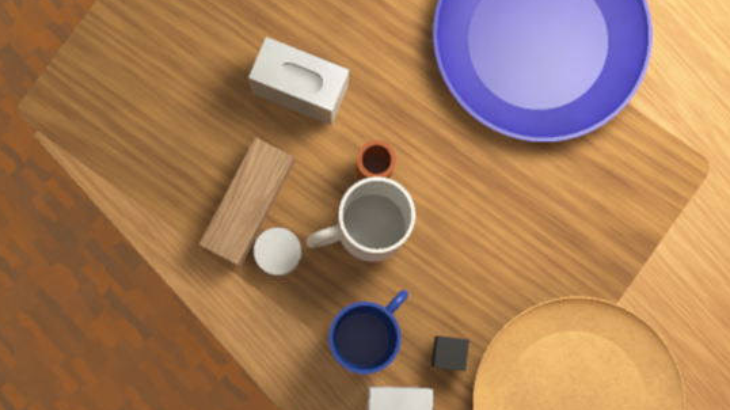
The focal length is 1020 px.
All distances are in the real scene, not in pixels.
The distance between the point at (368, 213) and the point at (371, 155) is 63 mm.
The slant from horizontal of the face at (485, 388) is 31°.
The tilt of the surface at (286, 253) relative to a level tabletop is 0°.
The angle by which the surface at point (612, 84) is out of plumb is 62°.
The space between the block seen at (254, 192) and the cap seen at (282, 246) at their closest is 5 mm.
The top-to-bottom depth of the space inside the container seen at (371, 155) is 49 mm.
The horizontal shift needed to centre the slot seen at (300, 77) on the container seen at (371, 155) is 112 mm.
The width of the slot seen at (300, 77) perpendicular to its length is 23 mm.
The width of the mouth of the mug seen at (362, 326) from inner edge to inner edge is 64 mm.
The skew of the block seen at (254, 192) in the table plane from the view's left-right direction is 63°.
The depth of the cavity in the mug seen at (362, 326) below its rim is 71 mm.
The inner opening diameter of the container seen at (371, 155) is 31 mm.
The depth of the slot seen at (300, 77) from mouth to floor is 7 mm.
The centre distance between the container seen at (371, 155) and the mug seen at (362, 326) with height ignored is 182 mm.
